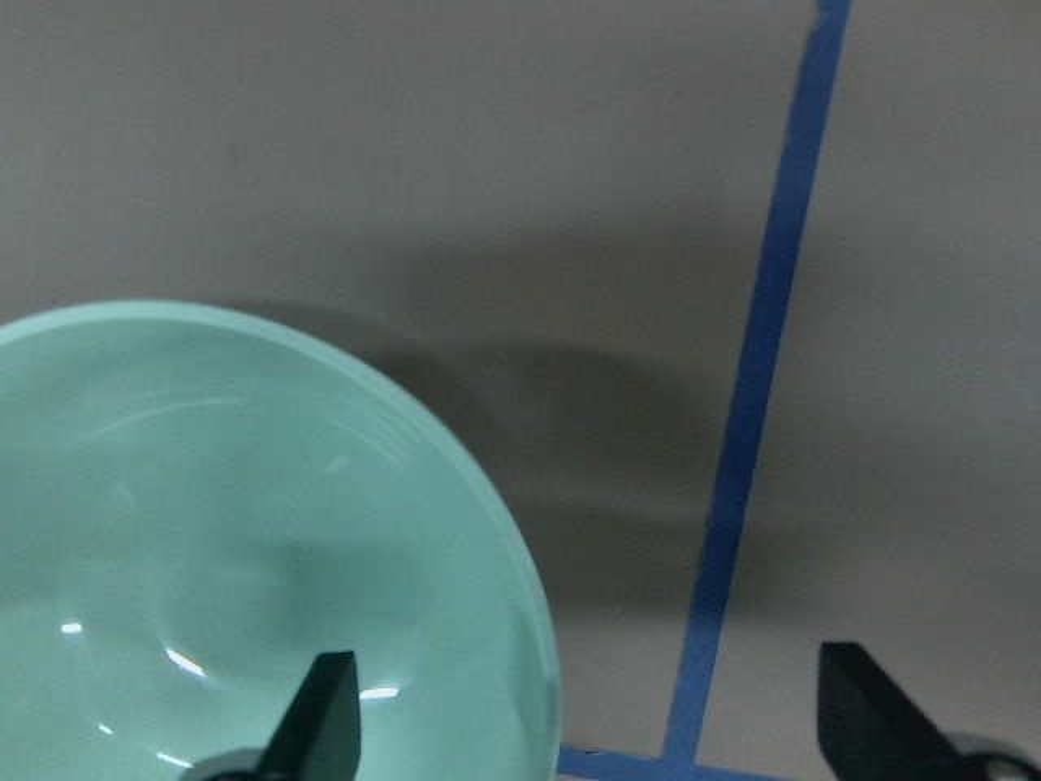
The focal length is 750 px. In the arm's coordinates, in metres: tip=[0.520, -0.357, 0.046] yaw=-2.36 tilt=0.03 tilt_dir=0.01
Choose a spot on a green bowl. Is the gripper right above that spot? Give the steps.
Green bowl: pixel (233, 505)
Spot straight below the gripper: (575, 589)
Gap right in the picture ≈ -0.090 m
Gap up in the picture ≈ 0.027 m
Picture right, in the arm's axes = (cos(yaw), sin(yaw)) = (cos(-2.36), sin(-2.36)) = (-0.710, -0.704)
Picture up, in the arm's axes = (-sin(yaw), cos(yaw)) = (0.704, -0.710)
Move = gap right × picture right + gap up × picture up = -0.090 × (-0.710, -0.704) + 0.027 × (0.704, -0.710) = (0.083, 0.044) m
Target = tip + move = (0.520, -0.357) + (0.083, 0.044) = (0.603, -0.313) m
Length of the move = √(0.083² + 0.044²) = 0.094 m
Lined up (within 0.02 m)? 0.094 ≥ 0.02, so no
